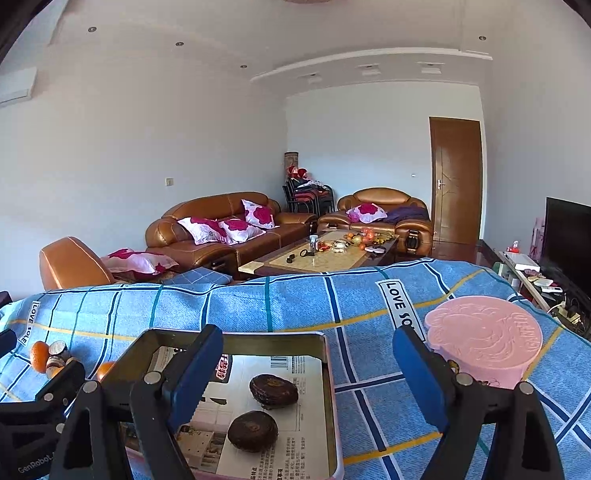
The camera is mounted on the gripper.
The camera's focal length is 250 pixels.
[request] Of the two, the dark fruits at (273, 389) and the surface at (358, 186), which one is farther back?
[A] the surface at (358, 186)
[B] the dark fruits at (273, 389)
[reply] A
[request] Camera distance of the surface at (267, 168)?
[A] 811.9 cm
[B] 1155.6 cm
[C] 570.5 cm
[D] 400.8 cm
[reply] D
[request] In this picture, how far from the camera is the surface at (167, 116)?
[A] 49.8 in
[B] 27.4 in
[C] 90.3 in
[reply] C
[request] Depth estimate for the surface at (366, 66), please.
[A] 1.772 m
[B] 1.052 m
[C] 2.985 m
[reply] C
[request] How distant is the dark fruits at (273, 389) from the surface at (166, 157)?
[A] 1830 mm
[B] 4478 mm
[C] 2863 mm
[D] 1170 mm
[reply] C
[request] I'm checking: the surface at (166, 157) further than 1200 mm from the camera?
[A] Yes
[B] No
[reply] A
